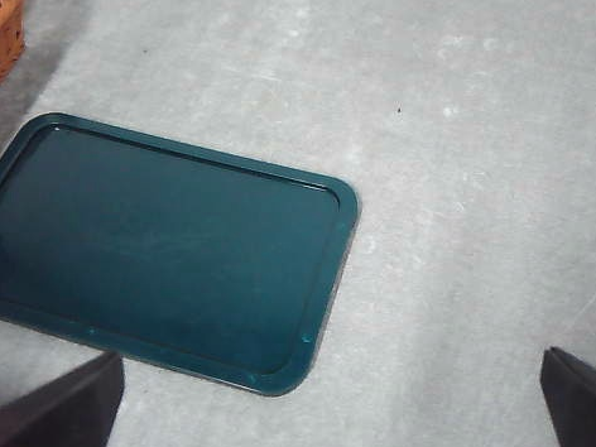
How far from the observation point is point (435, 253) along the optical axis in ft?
1.29

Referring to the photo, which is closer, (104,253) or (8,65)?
(104,253)

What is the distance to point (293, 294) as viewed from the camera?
380 mm

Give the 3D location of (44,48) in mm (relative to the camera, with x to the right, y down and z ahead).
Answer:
(-220, -153, 517)

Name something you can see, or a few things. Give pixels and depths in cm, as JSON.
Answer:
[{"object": "dark tray", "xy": [152, 246], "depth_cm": 40.5}]

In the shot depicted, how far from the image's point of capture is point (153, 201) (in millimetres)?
424

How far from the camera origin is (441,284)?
1.253 ft

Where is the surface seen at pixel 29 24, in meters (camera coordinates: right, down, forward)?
(-0.241, -0.179, 0.533)

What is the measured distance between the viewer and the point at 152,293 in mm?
387

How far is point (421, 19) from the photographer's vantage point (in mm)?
513

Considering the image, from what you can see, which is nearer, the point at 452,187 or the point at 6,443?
the point at 6,443

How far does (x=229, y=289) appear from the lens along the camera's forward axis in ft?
1.26

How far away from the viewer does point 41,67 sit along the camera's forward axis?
1.656 feet

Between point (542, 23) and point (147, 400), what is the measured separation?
17.68 inches

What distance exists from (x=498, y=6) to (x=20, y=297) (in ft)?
1.51

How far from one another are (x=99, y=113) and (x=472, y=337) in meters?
0.34

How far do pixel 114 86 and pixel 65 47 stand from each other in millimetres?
70

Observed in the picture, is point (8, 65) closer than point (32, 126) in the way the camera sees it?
No
